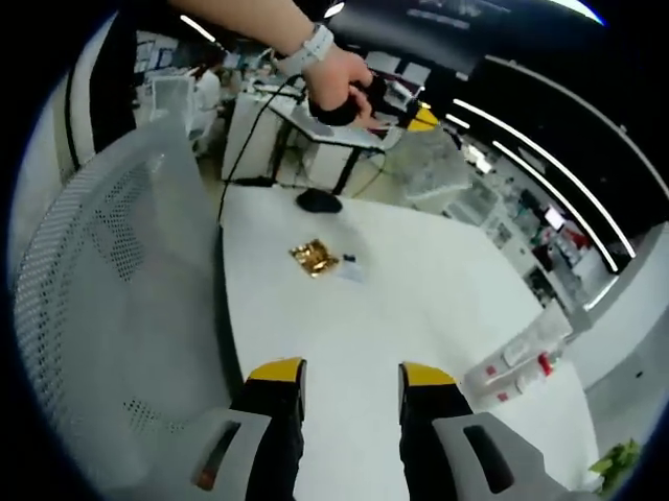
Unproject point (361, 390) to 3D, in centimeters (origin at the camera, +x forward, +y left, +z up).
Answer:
(22.7, -1.4, -15.1)

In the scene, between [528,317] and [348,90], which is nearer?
[348,90]

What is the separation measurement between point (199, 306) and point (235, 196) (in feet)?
0.790

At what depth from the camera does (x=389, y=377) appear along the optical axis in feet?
0.835

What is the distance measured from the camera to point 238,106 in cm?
114.0

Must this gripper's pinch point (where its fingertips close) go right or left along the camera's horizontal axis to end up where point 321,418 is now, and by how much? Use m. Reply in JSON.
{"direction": "left", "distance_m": 0.040}

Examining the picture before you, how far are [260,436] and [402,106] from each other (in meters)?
0.314

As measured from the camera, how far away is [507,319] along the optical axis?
1.646ft

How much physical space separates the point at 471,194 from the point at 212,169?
7.850 ft

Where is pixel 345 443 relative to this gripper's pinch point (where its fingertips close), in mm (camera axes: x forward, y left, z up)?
(46, 15, -135)

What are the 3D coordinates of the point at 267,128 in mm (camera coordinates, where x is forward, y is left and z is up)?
(1360, 613, 996)

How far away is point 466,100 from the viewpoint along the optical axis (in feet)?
11.027

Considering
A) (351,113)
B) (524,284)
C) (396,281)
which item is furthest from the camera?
(524,284)

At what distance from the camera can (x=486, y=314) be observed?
0.465 m

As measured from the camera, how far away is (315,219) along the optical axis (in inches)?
16.89

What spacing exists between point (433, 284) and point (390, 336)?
19.8 cm

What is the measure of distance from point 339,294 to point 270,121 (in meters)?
1.578

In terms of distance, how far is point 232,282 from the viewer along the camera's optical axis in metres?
0.256

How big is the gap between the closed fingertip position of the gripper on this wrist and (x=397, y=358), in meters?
0.181

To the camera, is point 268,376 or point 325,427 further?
point 325,427

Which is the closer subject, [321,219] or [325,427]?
[325,427]

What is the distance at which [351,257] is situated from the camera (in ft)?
1.275

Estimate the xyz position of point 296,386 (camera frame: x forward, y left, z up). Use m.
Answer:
(0.078, 0.021, -0.051)

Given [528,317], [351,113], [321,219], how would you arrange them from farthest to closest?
1. [528,317]
2. [321,219]
3. [351,113]

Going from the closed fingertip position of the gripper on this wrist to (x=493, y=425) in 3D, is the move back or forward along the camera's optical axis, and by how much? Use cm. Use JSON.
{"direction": "back", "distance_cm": 8.2}

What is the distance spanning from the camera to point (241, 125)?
1.255 m

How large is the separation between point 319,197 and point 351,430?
1.376ft
